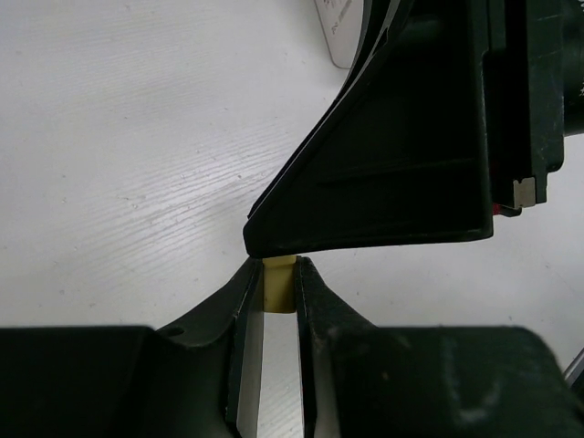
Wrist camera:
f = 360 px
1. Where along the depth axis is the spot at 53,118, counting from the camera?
~25.7 centimetres
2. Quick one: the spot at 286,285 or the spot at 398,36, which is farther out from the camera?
the spot at 286,285
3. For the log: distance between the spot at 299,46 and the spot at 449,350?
~38.0 centimetres
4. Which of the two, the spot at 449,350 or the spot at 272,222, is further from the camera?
the spot at 272,222
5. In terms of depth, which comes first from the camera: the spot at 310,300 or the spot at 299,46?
the spot at 310,300
